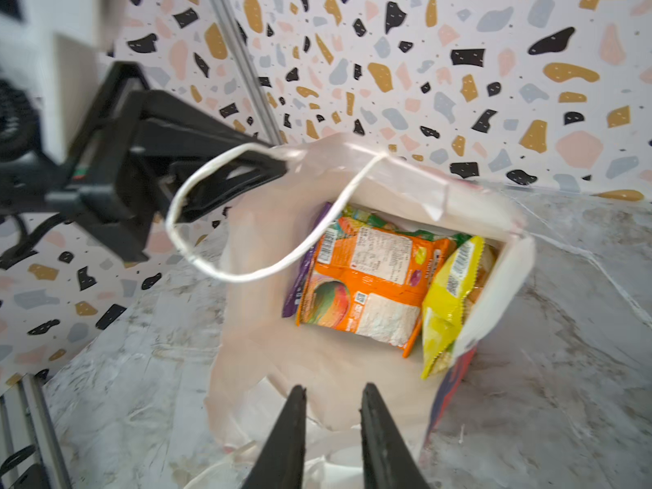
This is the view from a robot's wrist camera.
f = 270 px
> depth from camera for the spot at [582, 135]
40.8 cm.
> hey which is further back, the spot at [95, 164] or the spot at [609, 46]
The spot at [609, 46].
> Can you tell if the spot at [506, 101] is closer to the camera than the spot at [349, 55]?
Yes.
